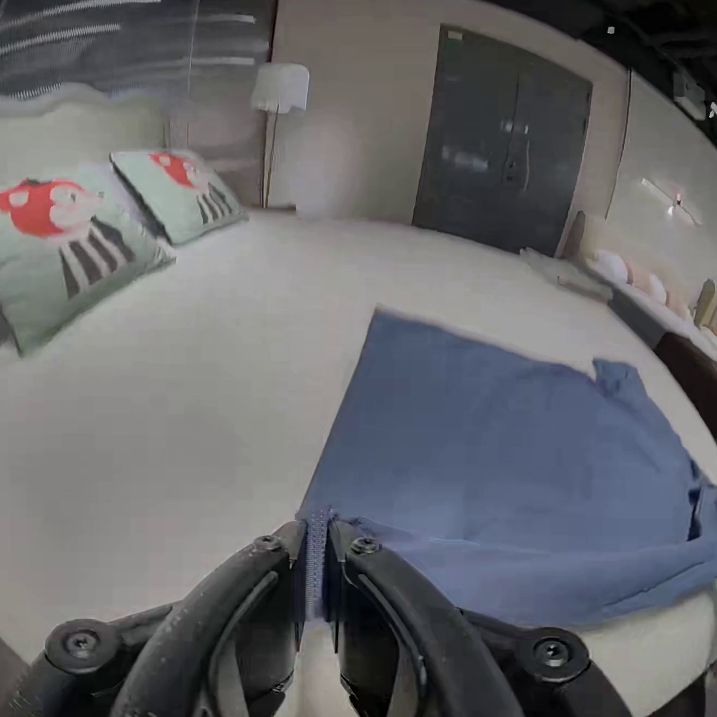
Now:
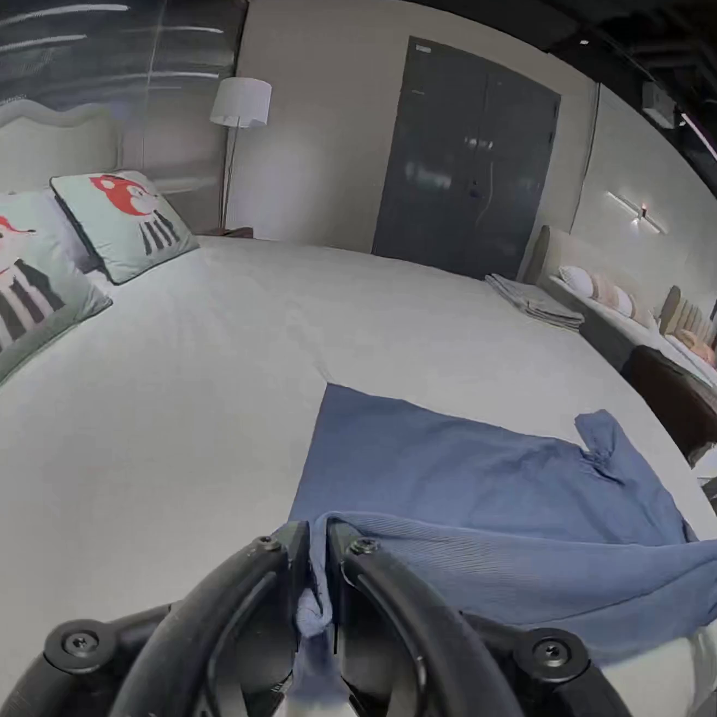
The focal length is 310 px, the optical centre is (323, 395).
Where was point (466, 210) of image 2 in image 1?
[503, 192]
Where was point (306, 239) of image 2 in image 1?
[348, 215]
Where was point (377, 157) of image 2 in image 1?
[414, 139]
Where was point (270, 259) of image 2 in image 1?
[317, 229]
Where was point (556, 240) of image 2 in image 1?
[592, 225]
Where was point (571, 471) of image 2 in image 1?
[587, 408]
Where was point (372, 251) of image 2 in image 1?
[412, 224]
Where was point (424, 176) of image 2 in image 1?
[461, 159]
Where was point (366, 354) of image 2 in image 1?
[407, 300]
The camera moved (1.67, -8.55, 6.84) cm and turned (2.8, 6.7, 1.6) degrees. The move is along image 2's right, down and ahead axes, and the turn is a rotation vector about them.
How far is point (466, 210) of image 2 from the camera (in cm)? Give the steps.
In image 1: (503, 192)
Lens distortion: too large to triangulate
Depth ≈ 221.1 cm
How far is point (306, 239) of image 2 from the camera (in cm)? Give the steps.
In image 1: (348, 215)
Lens distortion: too large to triangulate
Depth ≈ 251.6 cm
